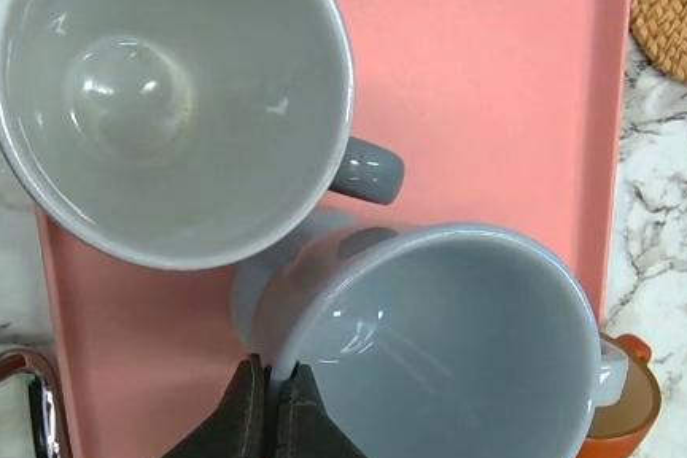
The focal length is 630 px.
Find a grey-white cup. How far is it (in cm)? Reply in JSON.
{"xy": [169, 72], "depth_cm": 18.1}
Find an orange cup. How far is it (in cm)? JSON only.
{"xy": [622, 425], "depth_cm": 21.9}
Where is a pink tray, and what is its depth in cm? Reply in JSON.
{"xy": [487, 13], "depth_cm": 22.9}
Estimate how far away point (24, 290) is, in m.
0.198
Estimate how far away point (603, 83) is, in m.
0.248
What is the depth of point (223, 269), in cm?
21.7
